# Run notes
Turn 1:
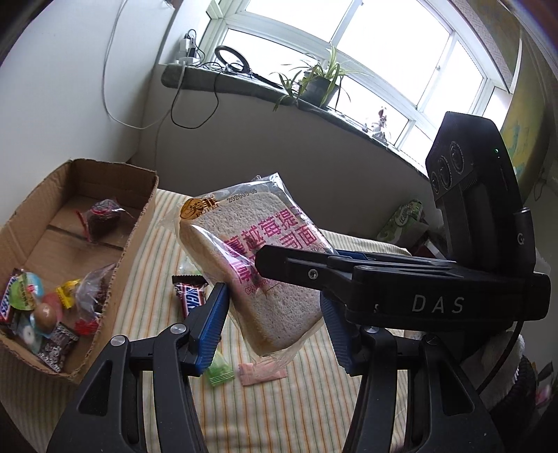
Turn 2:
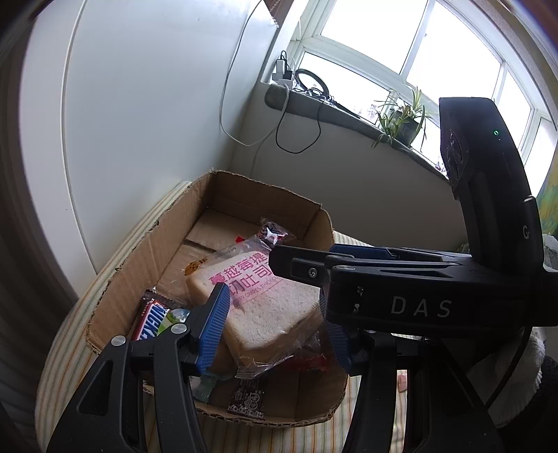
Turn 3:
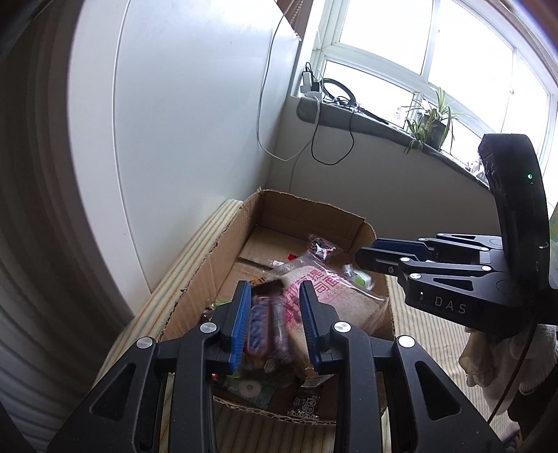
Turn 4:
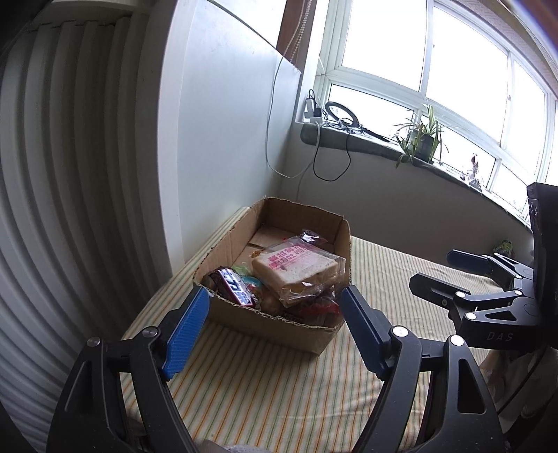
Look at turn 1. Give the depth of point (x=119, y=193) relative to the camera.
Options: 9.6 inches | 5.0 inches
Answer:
9.6 inches
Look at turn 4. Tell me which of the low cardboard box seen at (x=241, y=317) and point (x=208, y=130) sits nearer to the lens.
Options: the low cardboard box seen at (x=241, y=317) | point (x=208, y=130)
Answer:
the low cardboard box seen at (x=241, y=317)
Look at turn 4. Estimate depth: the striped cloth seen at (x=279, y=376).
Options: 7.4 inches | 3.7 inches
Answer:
7.4 inches
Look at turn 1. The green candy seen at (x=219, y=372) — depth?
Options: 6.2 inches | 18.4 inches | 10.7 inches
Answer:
6.2 inches
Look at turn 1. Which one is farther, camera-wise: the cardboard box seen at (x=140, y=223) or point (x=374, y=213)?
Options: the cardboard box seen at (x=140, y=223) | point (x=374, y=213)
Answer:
point (x=374, y=213)
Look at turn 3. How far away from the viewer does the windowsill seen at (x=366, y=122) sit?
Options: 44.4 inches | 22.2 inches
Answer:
22.2 inches
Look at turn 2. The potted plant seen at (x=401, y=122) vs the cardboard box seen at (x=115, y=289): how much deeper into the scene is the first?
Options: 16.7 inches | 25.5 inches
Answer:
16.7 inches
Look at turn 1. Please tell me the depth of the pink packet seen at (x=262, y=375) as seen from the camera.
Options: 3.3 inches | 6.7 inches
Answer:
6.7 inches
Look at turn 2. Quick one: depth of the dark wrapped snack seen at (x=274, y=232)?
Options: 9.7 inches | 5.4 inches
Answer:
9.7 inches
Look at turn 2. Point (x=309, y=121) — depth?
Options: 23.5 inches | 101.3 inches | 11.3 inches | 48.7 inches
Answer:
23.5 inches
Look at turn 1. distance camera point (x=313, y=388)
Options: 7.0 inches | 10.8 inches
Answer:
7.0 inches
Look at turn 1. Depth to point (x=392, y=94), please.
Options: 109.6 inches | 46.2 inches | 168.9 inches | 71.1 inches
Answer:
46.2 inches
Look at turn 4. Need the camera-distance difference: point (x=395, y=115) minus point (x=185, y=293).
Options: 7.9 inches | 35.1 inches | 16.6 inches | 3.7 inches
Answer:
35.1 inches
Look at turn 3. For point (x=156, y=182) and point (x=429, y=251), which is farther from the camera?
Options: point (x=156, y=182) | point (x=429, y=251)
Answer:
point (x=156, y=182)
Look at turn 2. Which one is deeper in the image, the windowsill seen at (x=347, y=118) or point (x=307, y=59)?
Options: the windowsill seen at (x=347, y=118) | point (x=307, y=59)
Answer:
point (x=307, y=59)
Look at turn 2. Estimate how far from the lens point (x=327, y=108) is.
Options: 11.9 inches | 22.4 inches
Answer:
22.4 inches
